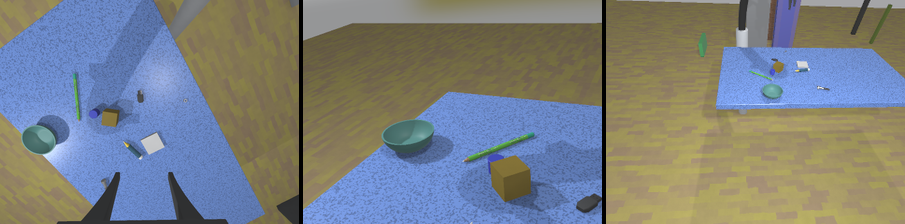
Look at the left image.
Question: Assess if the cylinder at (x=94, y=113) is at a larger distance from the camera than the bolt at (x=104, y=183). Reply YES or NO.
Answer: NO

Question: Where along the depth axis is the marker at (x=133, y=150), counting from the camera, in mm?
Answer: Approximately 430 millimetres

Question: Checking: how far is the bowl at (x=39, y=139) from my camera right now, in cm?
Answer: Approximately 41.4 centimetres

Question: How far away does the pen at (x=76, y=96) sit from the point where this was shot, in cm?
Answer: Approximately 38.5 centimetres

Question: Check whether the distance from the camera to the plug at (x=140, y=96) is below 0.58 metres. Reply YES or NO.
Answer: YES

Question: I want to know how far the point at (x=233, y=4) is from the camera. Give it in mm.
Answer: Approximately 1094 millimetres

